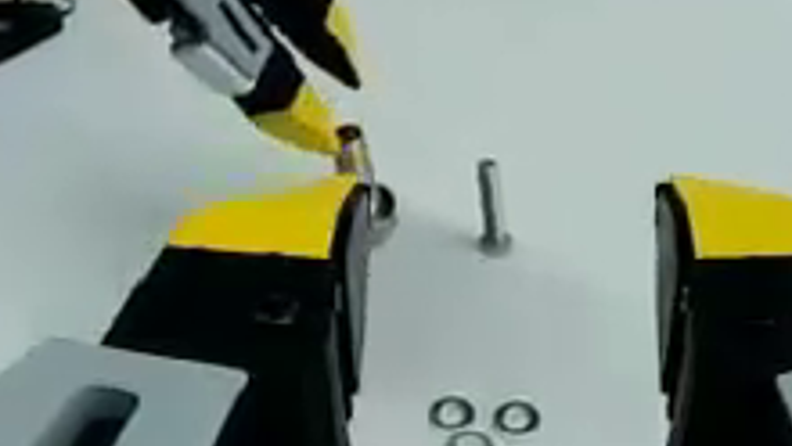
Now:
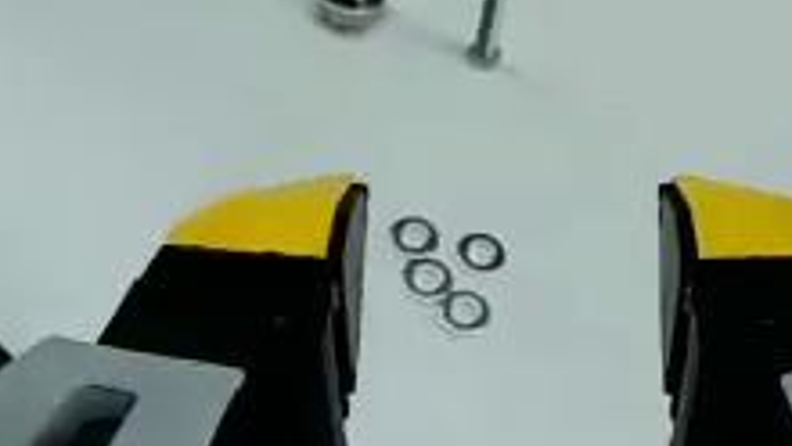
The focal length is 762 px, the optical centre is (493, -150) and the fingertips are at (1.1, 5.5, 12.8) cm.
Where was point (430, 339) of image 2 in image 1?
out of view
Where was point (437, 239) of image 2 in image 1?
[474, 413]
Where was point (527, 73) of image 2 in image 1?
[537, 252]
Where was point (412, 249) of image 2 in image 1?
[452, 426]
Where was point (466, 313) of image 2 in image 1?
out of view
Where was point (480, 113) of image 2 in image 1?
[498, 297]
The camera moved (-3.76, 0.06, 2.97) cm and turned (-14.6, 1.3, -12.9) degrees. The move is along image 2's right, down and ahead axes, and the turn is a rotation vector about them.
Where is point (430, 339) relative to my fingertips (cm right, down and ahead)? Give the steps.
Same point in image 1: out of view, so can't triangulate
Depth ~ 23.8 cm
Right of the camera ~ -2.4 cm
Down from the camera ~ 18.1 cm
Offset = (right, down, depth) - fingertips = (-2.4, 18.1, 23.8) - (1.1, 5.5, 12.8) = (-3.5, 12.6, 11.0) cm
Is that point where the fingertips would close? no
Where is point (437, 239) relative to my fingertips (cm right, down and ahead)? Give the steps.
Same point in image 1: (474, 413)
Lens distortion: too large to triangulate
Depth ~ 27.6 cm
Right of the camera ~ -2.3 cm
Down from the camera ~ 15.6 cm
Offset = (right, down, depth) - fingertips = (-2.3, 15.6, 27.6) - (1.1, 5.5, 12.8) = (-3.4, 10.1, 14.8) cm
Is that point where the fingertips would close? no
